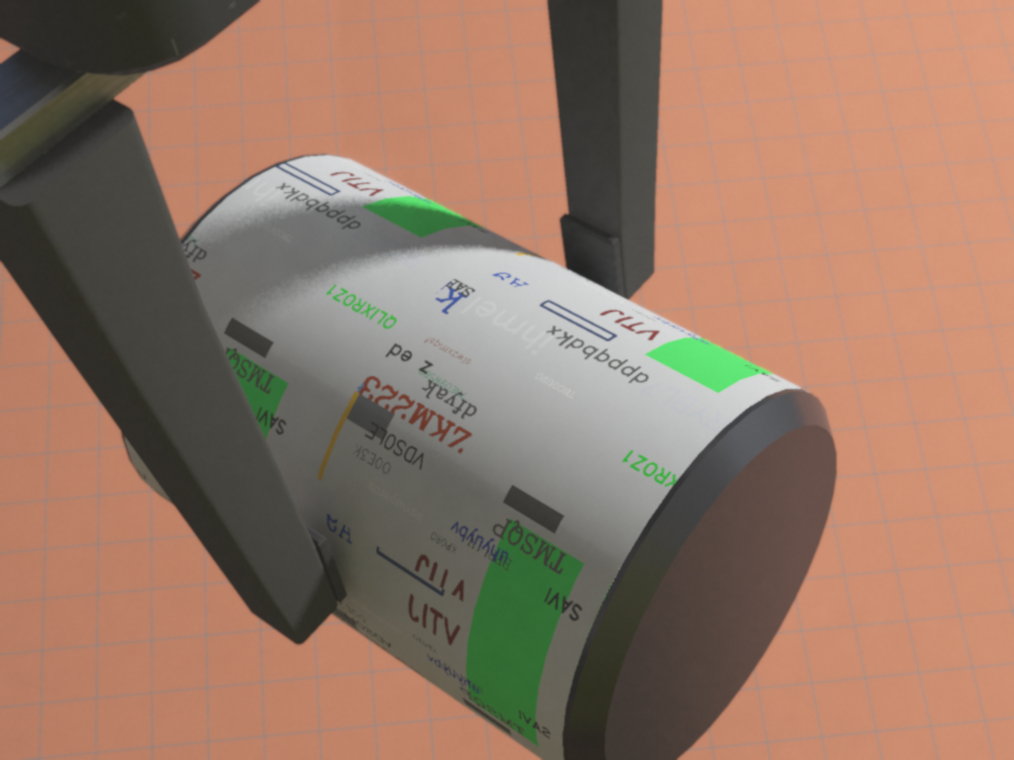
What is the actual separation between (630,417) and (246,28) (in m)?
0.495

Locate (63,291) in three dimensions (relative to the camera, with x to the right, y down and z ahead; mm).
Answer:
(-50, -10, 187)

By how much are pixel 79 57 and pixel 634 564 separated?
110 mm

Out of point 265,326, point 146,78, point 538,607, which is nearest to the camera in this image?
point 538,607

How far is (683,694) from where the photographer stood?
271 millimetres

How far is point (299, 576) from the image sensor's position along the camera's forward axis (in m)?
0.256

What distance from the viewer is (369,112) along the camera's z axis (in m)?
0.681

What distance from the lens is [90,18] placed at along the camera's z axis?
6.56 inches

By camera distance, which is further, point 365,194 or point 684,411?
point 365,194

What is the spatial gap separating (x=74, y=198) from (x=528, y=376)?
0.308 ft

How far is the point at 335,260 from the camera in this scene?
0.909ft

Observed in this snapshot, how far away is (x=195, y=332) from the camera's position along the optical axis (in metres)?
0.208

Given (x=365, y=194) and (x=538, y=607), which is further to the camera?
(x=365, y=194)

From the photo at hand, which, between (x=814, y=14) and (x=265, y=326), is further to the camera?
(x=814, y=14)

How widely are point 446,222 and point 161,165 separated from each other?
405mm

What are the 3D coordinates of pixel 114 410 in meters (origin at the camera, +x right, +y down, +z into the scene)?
(-0.052, 0.004, 0.218)

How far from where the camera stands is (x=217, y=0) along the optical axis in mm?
172

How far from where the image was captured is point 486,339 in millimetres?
262

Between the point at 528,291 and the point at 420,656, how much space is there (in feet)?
0.203

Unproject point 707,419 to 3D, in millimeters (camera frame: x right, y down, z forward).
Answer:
(30, 6, 248)

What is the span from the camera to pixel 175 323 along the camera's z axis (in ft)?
0.668

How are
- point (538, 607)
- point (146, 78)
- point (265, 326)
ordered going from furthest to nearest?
point (146, 78), point (265, 326), point (538, 607)

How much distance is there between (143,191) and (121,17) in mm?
26
